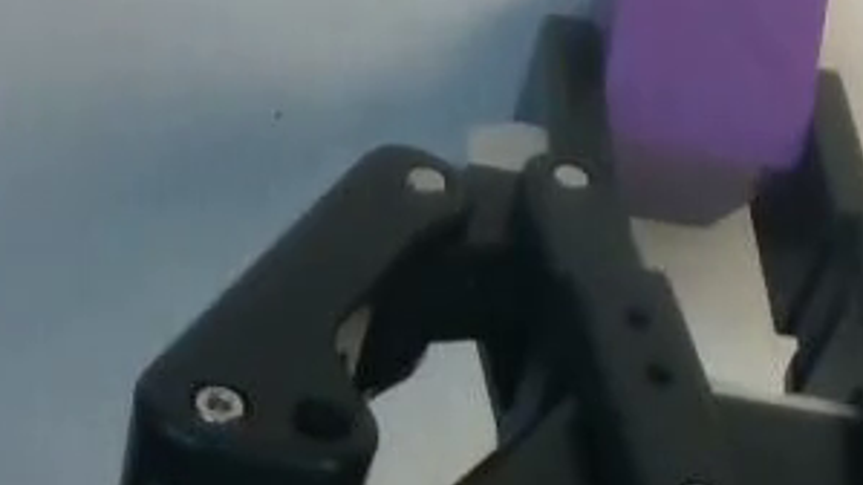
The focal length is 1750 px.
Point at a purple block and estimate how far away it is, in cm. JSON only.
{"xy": [714, 18], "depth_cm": 24.0}
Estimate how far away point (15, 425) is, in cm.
30.4
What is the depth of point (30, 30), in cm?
25.7
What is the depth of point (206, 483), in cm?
15.3
